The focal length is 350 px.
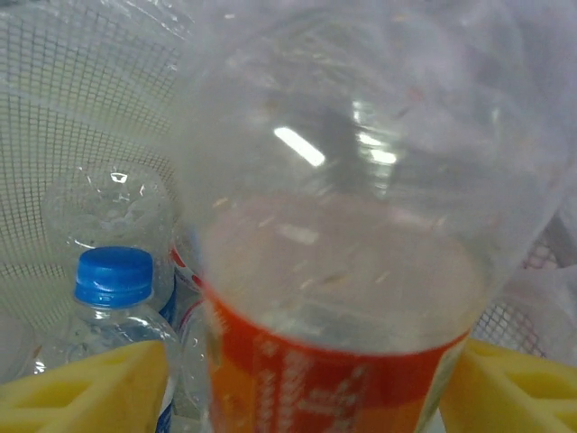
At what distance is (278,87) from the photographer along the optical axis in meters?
0.149

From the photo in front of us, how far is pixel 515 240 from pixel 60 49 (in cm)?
19.0

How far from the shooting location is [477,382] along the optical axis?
0.070 m

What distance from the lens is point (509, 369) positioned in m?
0.070

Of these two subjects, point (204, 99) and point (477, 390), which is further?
point (204, 99)

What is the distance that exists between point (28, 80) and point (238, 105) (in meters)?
0.075

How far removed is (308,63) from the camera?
0.490 feet

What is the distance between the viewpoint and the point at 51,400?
0.233 ft

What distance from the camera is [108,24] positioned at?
0.124 metres

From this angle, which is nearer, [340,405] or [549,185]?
[340,405]

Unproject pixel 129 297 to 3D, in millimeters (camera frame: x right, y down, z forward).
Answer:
(-68, 34, 148)

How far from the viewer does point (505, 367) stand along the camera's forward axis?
7.1cm

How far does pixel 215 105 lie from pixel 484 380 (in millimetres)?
135

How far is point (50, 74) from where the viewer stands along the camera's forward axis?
0.124 m

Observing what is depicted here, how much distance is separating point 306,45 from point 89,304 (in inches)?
5.57

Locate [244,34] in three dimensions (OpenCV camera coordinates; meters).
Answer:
(-0.020, -0.078, 0.149)

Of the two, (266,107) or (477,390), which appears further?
(266,107)
